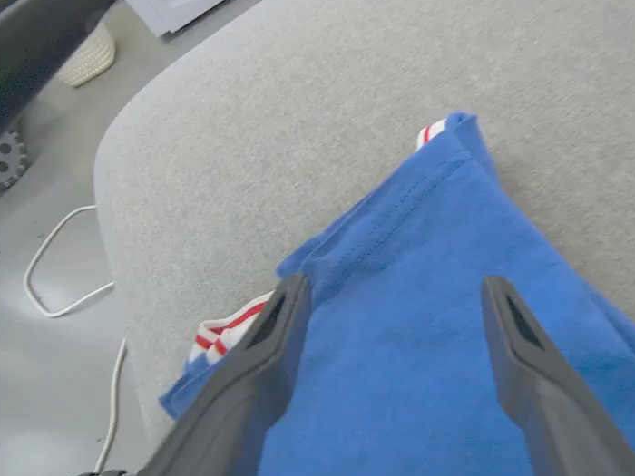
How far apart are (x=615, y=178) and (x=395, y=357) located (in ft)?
0.437

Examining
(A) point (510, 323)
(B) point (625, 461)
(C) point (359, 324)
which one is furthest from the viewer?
(C) point (359, 324)

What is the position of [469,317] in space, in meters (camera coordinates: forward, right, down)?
(0.178, 0.062, 0.033)

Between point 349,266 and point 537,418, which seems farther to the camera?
point 349,266

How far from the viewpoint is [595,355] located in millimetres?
142

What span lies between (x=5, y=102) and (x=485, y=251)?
0.182 m

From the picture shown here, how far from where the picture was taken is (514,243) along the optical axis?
179 mm

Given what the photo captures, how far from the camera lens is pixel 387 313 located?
0.655ft

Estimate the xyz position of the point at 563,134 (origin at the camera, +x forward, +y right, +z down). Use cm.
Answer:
(21.6, 12.9, -5.5)

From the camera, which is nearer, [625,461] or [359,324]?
[625,461]

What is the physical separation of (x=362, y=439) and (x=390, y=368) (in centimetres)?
2.9

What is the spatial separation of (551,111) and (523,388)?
202 millimetres

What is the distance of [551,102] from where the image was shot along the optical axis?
0.758 ft

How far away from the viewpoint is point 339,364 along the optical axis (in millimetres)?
198

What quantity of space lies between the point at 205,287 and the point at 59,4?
0.149 m

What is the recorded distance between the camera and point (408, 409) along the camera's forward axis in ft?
0.571

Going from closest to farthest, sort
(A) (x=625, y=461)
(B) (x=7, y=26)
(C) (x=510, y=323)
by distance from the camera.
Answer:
(A) (x=625, y=461), (C) (x=510, y=323), (B) (x=7, y=26)

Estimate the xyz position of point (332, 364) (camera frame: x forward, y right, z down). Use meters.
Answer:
(0.200, 0.007, 0.056)

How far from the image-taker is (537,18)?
274 mm

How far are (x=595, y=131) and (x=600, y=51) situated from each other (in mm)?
67

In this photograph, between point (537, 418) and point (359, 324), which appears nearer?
point (537, 418)

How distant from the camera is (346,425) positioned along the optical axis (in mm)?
183

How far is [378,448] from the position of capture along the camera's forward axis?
172 millimetres
